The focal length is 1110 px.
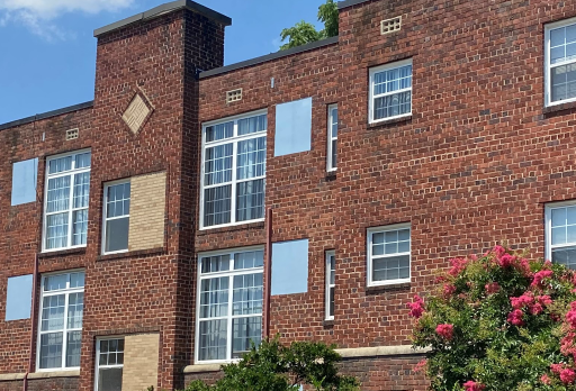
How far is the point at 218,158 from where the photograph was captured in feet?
78.3

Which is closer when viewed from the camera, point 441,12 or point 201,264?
point 441,12

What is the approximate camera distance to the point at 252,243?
73.7 feet

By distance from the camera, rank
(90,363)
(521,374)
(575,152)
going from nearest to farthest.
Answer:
(521,374) → (575,152) → (90,363)

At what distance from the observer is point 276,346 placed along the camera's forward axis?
58.4ft

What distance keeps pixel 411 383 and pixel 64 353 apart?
36.6 ft

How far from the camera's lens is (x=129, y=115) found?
82.6ft

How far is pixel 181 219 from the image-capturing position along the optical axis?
23.4m

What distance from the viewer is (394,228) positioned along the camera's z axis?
62.3 feet

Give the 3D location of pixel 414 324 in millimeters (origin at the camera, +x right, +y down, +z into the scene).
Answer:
(2064, 2099, 17968)

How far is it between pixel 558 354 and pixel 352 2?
371 inches

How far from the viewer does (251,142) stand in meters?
23.3

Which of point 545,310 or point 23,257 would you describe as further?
point 23,257

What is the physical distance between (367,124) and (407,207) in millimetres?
1883

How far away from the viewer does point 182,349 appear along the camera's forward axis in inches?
902

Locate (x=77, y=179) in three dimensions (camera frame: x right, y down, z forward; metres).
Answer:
(-5.06, -0.38, 27.05)

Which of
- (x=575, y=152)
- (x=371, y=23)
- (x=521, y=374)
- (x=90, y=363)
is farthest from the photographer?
(x=90, y=363)

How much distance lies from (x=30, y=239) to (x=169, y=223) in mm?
5745

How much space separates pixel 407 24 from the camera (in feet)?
63.9

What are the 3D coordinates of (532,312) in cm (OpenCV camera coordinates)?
(311, 149, 1397)

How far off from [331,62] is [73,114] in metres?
8.05

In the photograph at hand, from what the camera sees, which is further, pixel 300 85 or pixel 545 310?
pixel 300 85

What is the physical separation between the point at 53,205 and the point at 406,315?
12.1m
